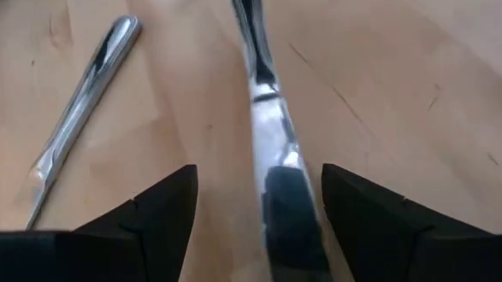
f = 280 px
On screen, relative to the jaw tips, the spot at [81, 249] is lower.
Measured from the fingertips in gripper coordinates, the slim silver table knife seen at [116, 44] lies 8.4 centimeters left, 4.8 centimeters up and 8.1 centimeters forward.
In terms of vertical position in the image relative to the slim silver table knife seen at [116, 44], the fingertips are further down.
